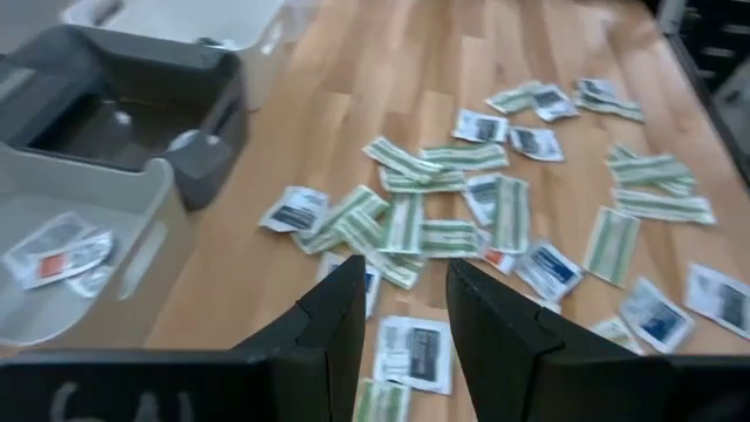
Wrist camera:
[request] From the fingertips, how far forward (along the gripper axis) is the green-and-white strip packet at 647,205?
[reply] 26.5 centimetres in the pointing direction.
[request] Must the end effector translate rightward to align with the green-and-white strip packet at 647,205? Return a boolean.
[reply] true
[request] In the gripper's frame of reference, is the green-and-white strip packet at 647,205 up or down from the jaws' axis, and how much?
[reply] The TCP, moving up or down in the gripper's own frame to center on the green-and-white strip packet at 647,205, needs to go 6.6 centimetres down.
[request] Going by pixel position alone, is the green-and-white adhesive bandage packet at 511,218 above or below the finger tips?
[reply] In the photo, the green-and-white adhesive bandage packet at 511,218 is above the finger tips.
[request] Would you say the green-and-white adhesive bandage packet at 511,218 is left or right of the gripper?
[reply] The answer is right.
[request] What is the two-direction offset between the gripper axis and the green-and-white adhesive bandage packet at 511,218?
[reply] You'd move 11.5 centimetres to the right and 7.0 centimetres down.
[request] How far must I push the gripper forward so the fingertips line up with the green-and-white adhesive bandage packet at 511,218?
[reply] 23.8 centimetres or so.
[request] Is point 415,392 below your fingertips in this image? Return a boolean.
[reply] True.
